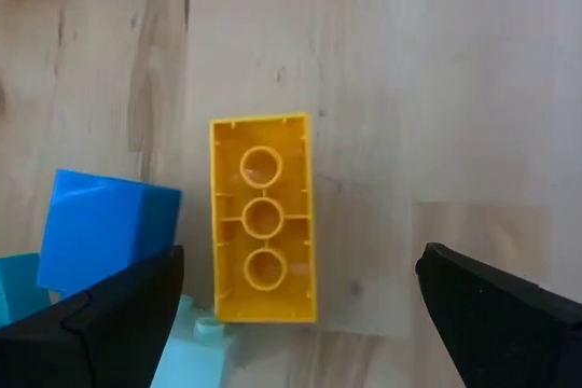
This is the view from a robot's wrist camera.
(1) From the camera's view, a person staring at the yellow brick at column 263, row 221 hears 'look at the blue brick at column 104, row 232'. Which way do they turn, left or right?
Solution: left
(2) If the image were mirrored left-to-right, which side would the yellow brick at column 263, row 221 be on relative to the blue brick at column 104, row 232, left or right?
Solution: left
